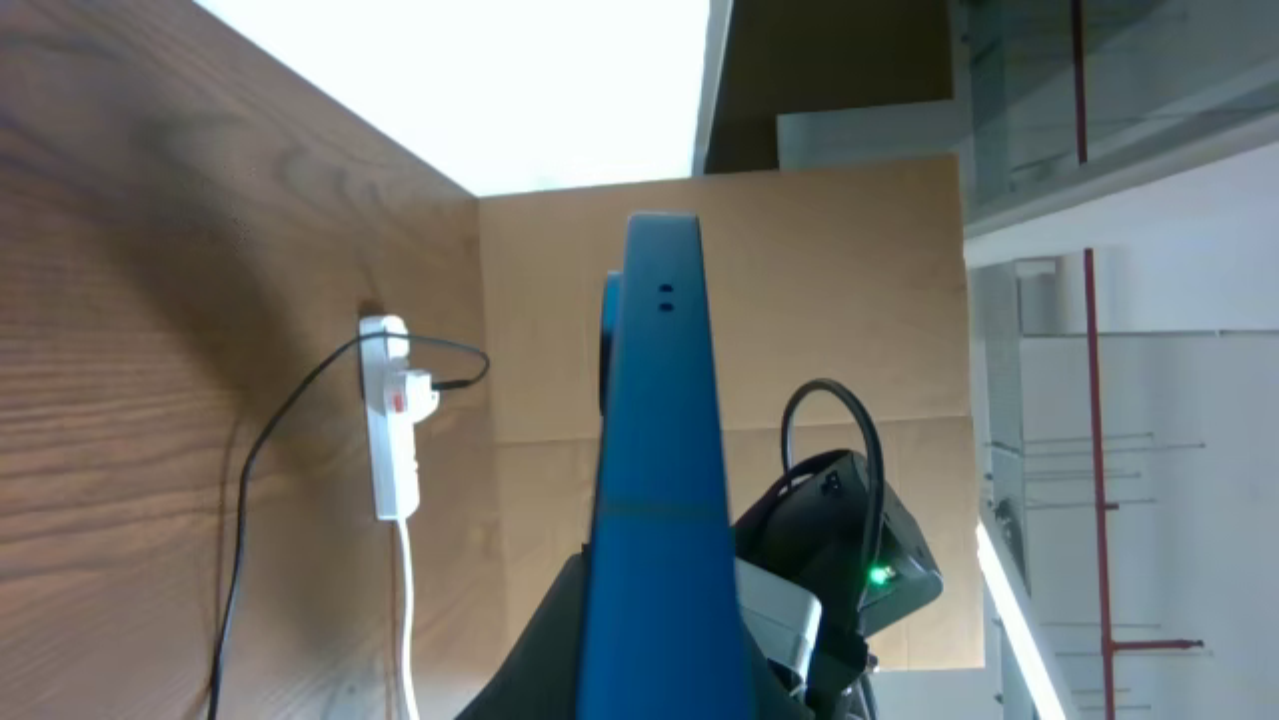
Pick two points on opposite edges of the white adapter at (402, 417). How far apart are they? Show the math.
True span ≈ 20.3 cm
Endpoints: (394, 316), (411, 512)
Apparent span = sqrt((411 - 394)^2 + (512 - 316)^2) = 197 px
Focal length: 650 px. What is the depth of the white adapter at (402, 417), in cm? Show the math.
Distance = focal length * true span / apparent span = 650 * 20.3 / 197 = 67.0 cm
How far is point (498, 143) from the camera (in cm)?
79.7
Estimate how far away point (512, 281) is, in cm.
105.6
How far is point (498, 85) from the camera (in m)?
0.623
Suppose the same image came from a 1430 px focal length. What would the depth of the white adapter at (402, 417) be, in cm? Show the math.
Distance = focal length * true span / apparent span = 1430 * 20.3 / 197 = 147.4 cm
